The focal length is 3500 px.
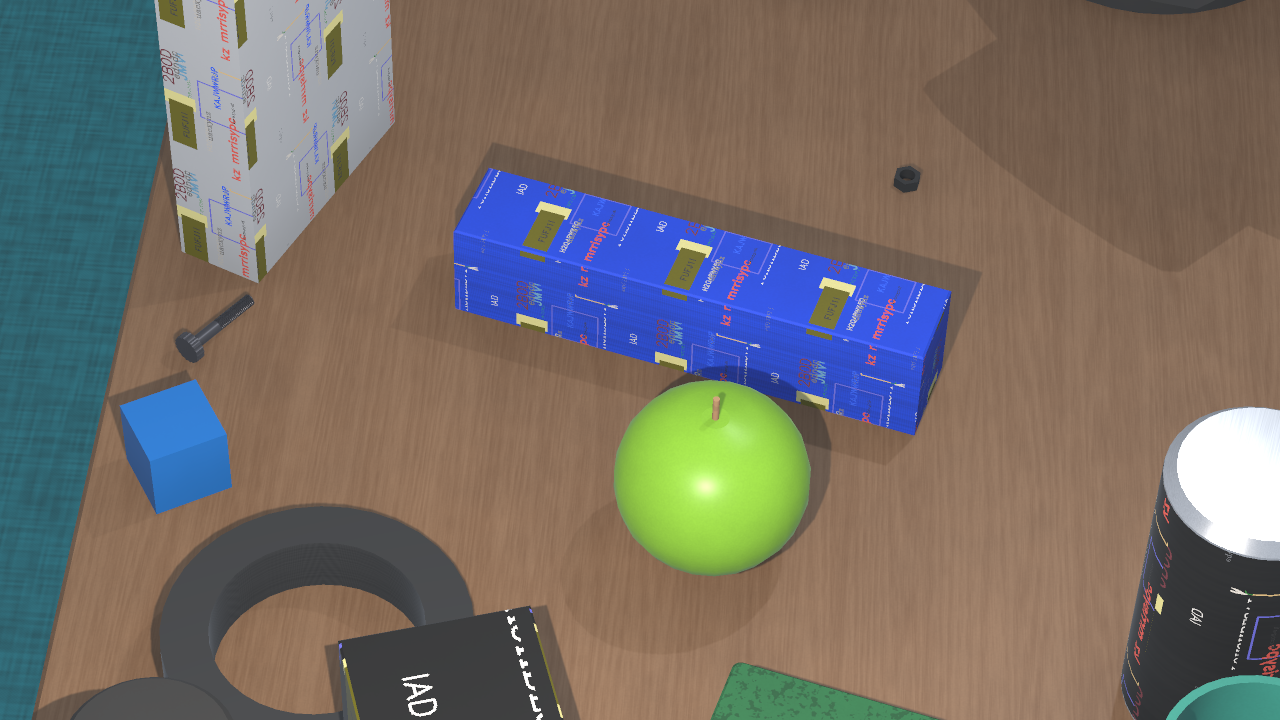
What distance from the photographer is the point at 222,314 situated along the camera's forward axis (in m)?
1.35

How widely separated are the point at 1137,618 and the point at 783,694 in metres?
0.12

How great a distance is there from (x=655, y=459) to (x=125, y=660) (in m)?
0.20

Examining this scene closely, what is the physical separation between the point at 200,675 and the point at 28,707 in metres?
1.07

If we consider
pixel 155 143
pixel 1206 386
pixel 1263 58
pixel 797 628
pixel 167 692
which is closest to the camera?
pixel 167 692

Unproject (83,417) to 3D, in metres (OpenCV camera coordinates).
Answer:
(-0.385, 0.040, 2.421)

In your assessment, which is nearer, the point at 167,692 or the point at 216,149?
the point at 167,692

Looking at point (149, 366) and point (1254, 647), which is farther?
point (149, 366)

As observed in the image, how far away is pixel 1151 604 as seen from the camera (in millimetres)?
1190

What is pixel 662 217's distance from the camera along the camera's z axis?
1338mm

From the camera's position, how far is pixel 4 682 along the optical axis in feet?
7.44

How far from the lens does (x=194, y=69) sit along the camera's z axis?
4.262 ft

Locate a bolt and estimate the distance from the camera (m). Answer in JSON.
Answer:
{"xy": [195, 343], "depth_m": 1.335}

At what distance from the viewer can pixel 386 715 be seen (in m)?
1.12

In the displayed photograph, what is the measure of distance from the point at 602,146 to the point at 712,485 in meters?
0.24

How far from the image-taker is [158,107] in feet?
8.63

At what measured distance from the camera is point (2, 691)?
2.26 m

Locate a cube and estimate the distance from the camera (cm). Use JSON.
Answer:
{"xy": [176, 446], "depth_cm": 127.4}

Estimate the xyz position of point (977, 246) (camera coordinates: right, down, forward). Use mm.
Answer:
(134, -45, 1393)
